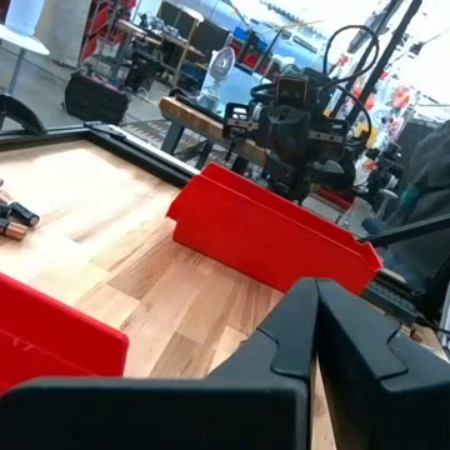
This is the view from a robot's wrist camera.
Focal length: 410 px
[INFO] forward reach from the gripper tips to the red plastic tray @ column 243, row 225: 415 millimeters
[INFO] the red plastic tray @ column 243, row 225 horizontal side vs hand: left
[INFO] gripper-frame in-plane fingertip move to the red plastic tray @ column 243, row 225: 65 millimeters to the left and 126 millimeters down
